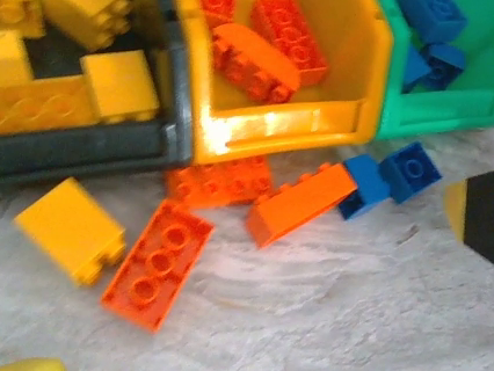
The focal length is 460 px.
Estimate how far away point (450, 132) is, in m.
0.367
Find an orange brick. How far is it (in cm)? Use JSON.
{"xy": [278, 213], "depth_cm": 25.6}
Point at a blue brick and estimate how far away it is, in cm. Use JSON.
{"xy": [407, 169], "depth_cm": 30.9}
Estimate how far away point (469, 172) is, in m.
0.359
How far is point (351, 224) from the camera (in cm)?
30.6
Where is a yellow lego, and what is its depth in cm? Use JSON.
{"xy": [67, 224], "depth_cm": 21.7}
